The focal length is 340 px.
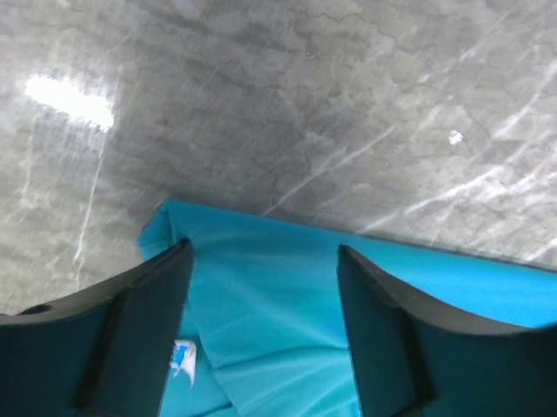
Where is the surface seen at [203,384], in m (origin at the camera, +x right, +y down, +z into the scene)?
(-0.047, 0.110, 0.213)

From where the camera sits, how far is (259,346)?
7.95 inches

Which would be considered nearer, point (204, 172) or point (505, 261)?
point (204, 172)

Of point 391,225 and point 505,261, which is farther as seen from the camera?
point 505,261

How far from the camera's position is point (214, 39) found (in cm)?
11.6

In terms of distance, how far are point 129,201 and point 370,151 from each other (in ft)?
0.35

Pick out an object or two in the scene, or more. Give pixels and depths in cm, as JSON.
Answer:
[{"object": "small white label", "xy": [181, 358], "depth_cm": 19.1}]

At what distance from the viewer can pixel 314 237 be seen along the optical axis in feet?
0.56

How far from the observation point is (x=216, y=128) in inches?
5.20

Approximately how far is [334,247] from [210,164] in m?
0.08

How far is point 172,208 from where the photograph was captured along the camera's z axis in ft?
0.48

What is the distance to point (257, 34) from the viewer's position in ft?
0.39

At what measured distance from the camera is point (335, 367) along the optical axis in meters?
0.22

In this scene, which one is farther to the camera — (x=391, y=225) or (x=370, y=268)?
(x=391, y=225)

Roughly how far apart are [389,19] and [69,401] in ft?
0.49

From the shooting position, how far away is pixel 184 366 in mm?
196

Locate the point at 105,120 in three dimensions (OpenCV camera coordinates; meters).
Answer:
(-0.062, -0.033, 0.122)

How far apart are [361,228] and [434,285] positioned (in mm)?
67
